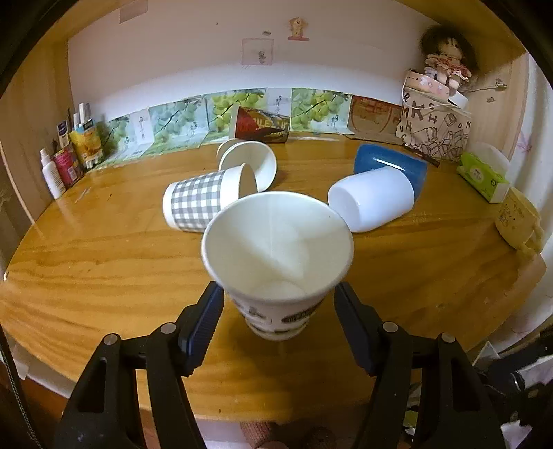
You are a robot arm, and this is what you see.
Input: In three-dimensional space, how far apart are the spot at pixel <236, 161> and the spot at pixel <444, 230>?
Output: 29.0 centimetres
Input: In this picture, how far from the camera is the spot at pixel <435, 274>?
Output: 17.7 centimetres
Input: I'm trying to figure out how much farther back the spot at pixel <236, 161> is than the spot at pixel <348, 397>. Any idea?
Output: 13.2 centimetres
